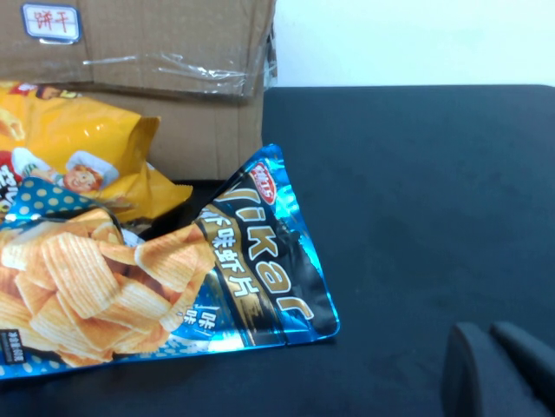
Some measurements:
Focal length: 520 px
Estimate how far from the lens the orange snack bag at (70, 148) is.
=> That's 0.356 m.
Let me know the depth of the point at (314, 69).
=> It's 0.693 m away.
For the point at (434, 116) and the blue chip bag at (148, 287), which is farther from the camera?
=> The point at (434, 116), I'd say.
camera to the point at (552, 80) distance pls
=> The depth is 0.757 m.
